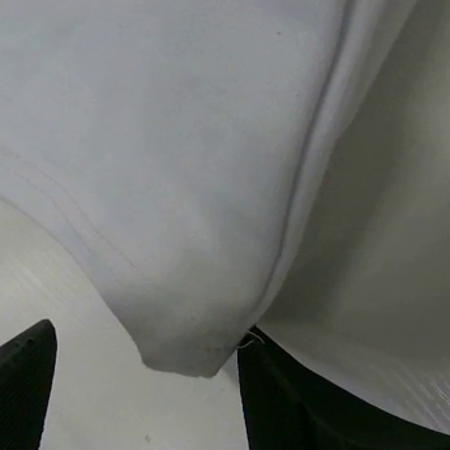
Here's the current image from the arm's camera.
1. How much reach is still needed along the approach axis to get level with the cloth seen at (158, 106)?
2 centimeters.
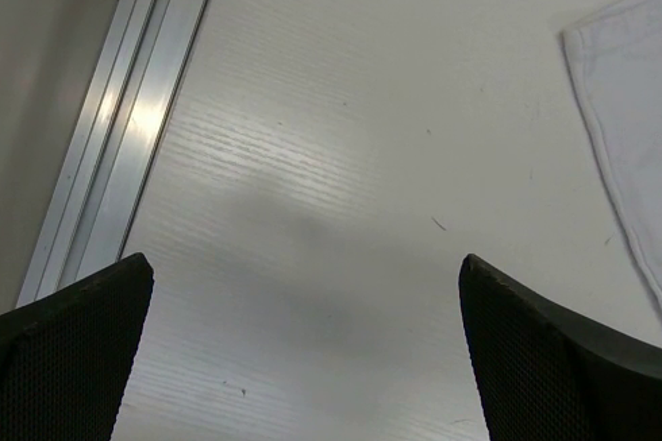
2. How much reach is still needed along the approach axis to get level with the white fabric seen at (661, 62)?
21 centimeters.
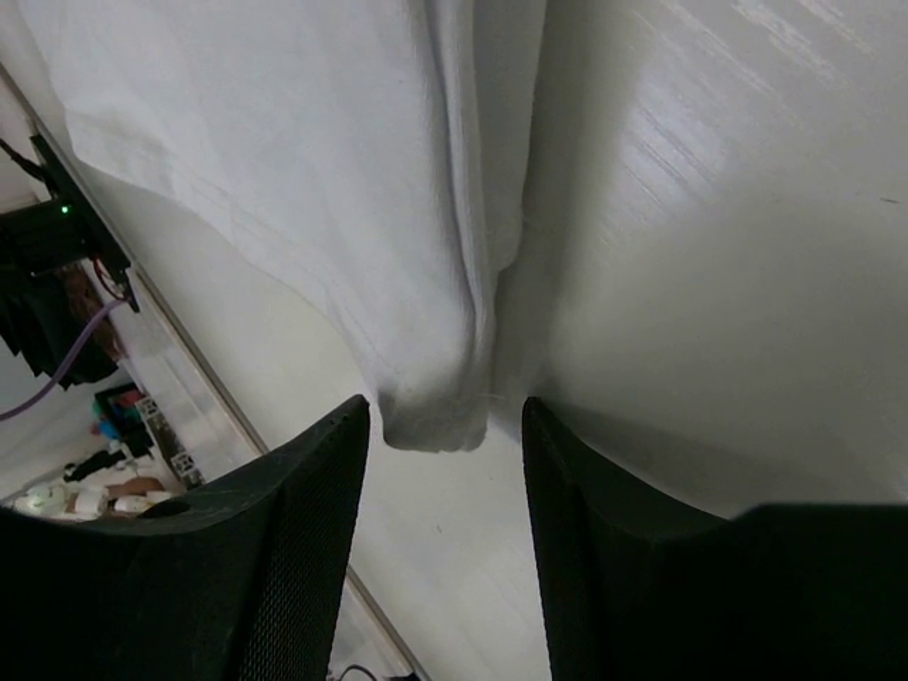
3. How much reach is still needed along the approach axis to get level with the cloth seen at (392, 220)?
2 centimeters.
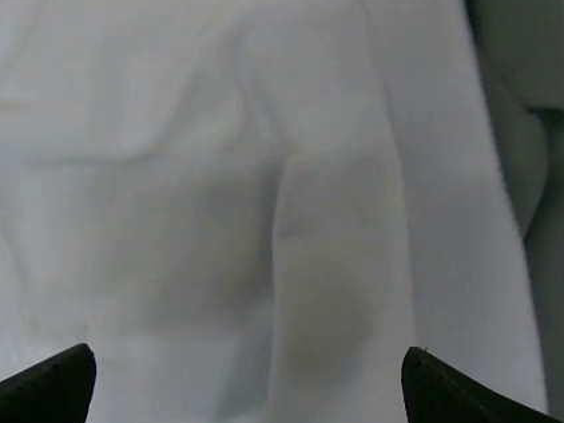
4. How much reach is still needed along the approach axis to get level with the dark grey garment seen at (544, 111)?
7 centimeters.
